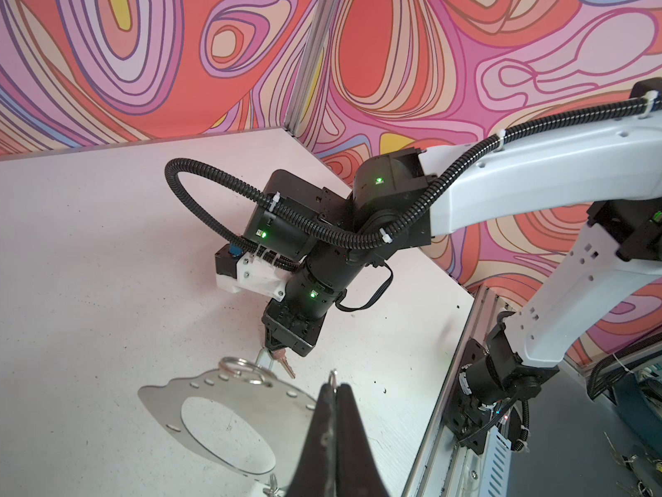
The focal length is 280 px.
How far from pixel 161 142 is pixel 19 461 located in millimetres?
547

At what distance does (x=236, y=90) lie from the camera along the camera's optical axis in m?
0.696

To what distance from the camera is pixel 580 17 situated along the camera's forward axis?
1.535 feet

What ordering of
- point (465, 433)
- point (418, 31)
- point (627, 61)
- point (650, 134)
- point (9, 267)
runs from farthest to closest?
point (418, 31) → point (627, 61) → point (465, 433) → point (9, 267) → point (650, 134)

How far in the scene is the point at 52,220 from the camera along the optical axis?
1.303 feet

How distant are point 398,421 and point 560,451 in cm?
33.2

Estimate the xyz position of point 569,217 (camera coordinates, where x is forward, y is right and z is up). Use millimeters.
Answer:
(575, 504, 61)

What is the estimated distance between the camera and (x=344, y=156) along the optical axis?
0.849 m

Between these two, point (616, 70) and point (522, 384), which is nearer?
point (522, 384)

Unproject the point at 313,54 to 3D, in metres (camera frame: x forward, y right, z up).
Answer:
(0.779, -0.050, 0.512)

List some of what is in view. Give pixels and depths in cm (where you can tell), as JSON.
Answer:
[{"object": "key", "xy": [287, 367], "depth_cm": 39.0}, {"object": "keyring", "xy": [248, 376]}]

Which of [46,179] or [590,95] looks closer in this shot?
[46,179]

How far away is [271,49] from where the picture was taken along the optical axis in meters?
0.699

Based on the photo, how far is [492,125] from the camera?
59.7 cm

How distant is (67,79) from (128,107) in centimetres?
9.5

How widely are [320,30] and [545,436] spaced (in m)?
0.990

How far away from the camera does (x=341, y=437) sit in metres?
0.071

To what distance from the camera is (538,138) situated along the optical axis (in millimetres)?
216
